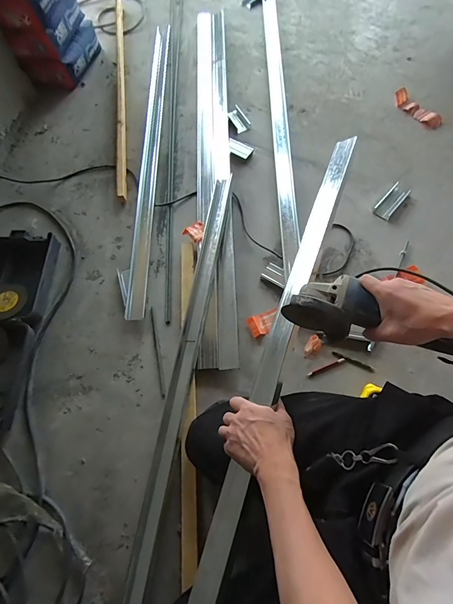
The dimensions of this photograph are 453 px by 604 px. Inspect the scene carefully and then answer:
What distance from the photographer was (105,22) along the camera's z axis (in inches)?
51.16

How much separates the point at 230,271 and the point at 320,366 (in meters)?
0.318

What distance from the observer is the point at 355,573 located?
381mm

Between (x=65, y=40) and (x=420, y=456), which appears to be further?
(x=65, y=40)

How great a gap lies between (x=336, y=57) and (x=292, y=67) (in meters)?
0.164

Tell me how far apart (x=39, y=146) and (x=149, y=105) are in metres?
0.383

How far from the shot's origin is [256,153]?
1.031 m

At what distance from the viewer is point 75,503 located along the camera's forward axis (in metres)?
0.686

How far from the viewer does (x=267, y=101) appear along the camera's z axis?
3.649ft

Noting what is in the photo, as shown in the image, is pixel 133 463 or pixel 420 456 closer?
pixel 420 456

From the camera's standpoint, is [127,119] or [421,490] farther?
[127,119]

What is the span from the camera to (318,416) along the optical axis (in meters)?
0.521

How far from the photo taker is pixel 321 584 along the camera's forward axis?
327mm

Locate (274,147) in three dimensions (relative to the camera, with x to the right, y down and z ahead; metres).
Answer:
(0.147, -0.469, 1.022)

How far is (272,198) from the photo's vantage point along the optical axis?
966mm

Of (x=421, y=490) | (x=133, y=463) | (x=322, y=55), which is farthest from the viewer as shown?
(x=322, y=55)

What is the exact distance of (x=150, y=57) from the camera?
1.230m

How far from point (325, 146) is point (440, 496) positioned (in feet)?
3.223

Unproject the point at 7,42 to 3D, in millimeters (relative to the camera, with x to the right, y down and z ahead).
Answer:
(-670, -794, 1030)

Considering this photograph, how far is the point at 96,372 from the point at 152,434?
0.206m

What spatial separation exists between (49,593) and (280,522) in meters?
0.536

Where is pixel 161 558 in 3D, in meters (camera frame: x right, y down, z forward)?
(-0.122, 0.480, 0.628)

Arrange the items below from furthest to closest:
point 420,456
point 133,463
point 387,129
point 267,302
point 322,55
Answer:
point 322,55, point 387,129, point 267,302, point 133,463, point 420,456
